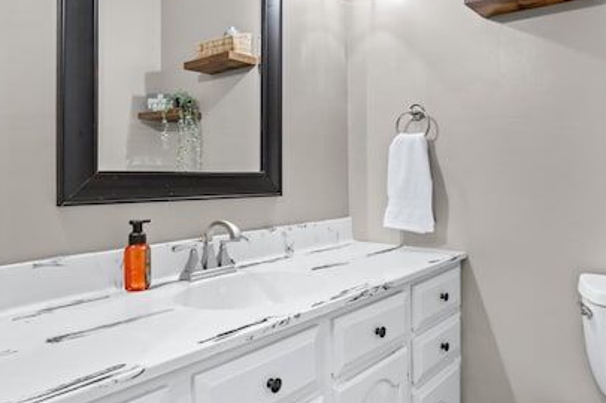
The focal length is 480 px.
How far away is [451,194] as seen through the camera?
1.83m

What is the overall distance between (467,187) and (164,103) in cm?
111

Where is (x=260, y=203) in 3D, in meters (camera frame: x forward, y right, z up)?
(1.83, -0.15, -0.01)

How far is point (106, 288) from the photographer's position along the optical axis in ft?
4.54

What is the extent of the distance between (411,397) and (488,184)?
796 millimetres

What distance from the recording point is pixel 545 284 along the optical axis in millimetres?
1608

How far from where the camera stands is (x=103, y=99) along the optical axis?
1.40m

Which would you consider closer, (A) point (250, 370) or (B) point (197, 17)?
(A) point (250, 370)

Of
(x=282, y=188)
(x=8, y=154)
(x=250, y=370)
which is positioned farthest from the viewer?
(x=282, y=188)

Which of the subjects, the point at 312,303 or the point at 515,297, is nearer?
the point at 312,303

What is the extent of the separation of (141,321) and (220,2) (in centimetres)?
110

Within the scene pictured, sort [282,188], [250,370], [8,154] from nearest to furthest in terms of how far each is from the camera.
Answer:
[250,370] → [8,154] → [282,188]

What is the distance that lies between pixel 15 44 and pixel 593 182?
1689 mm

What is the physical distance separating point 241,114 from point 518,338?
4.22 ft

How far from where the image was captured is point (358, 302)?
4.23 feet

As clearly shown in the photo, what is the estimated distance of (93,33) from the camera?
1360 millimetres

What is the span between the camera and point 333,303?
1194 millimetres

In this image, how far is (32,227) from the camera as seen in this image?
4.22 feet

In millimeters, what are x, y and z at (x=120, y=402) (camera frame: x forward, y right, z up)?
(839, -289, -322)

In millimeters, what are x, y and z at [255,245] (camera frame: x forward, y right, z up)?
(1775, -161, -155)

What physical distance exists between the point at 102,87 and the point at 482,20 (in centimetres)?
132

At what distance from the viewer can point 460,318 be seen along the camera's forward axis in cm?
181

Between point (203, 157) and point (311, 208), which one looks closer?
point (203, 157)
